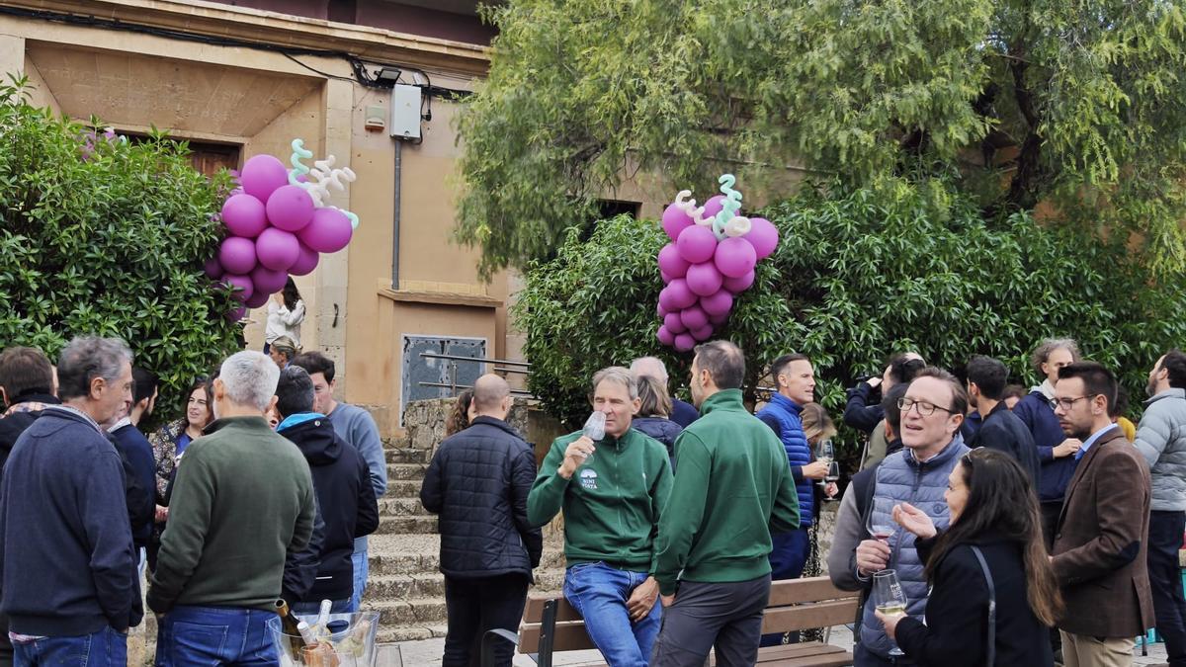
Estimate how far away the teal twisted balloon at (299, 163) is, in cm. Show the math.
Opposite edges: (300, 138), (297, 182)
True size ≈ 30.5 cm
Apparent size = √((300 − 297)² + (182 − 138)²) = 44 px
Focal length ≈ 1180 px
Distance = focal length × true size / apparent size = 1180 × 30.5 / 44 = 818.0 cm
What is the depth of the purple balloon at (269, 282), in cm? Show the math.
Opposite edges: (251, 278), (288, 278)
True size ≈ 25.8 cm
Apparent size = 288 − 251 = 37 px
Distance = focal length × true size / apparent size = 1180 × 25.8 / 37 = 822.8 cm
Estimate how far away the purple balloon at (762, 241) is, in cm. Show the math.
Opposite edges: (761, 217), (761, 259)
True size ≈ 34.3 cm
Apparent size = 259 − 217 = 42 px
Distance = focal length × true size / apparent size = 1180 × 34.3 / 42 = 963.7 cm
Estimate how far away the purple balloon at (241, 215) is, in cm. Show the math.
Opposite edges: (220, 215), (266, 215)
True size ≈ 31.1 cm
Apparent size = 266 − 220 = 46 px
Distance = focal length × true size / apparent size = 1180 × 31.1 / 46 = 797.8 cm
